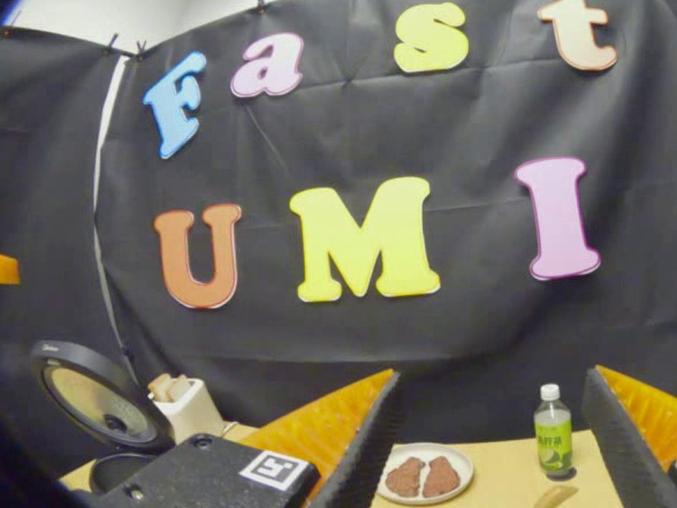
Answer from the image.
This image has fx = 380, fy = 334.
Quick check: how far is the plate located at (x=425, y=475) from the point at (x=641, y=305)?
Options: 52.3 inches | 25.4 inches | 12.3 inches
25.4 inches
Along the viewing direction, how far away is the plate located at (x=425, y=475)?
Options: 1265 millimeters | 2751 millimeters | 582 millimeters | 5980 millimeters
582 millimeters
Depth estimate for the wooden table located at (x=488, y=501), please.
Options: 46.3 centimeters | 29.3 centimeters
46.3 centimeters
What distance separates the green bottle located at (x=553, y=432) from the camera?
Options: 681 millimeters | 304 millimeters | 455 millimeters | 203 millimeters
455 millimeters
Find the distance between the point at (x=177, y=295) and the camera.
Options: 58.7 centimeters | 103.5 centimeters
103.5 centimeters
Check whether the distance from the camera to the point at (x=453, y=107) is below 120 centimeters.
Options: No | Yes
Yes
